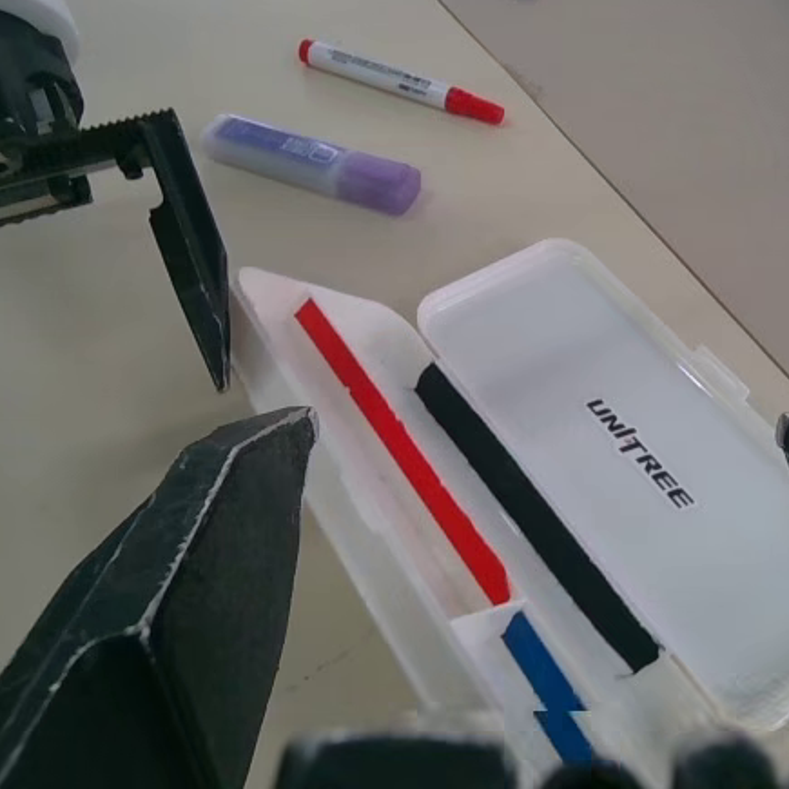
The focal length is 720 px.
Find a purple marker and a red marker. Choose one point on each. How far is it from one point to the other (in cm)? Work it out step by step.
Purple marker: at (314, 160), depth ~ 33.5 cm
Red marker: at (399, 78), depth ~ 39.4 cm
Offset across the image ~ 6.9 cm
Depth offset = 39.4 - 33.5 = 5.9 cm
Straight-line distance = sqrt(offset across the image**2 + depth offset**2) = sqrt(6.9**2 + 5.9**2) = 9.1 cm
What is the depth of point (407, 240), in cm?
32.7
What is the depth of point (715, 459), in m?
0.264
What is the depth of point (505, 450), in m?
0.250
